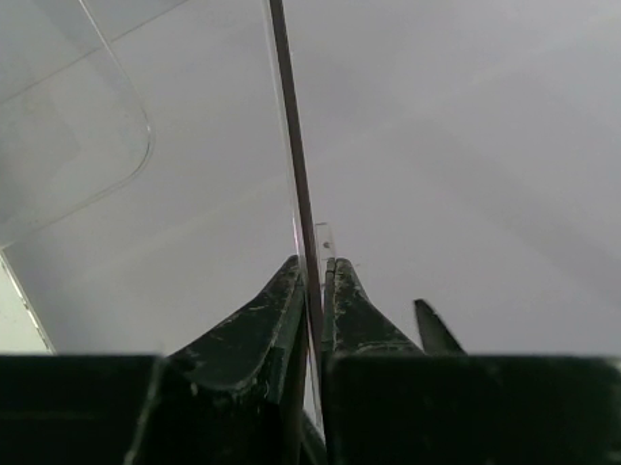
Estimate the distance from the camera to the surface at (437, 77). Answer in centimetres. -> 62.4
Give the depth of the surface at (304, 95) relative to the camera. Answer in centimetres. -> 64.5
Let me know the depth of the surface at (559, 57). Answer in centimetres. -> 60.5
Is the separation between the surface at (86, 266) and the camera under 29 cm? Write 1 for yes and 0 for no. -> 0
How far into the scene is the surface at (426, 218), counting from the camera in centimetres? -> 63.6
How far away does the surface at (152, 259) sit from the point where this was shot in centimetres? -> 68.4
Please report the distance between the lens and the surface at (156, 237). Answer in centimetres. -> 68.2
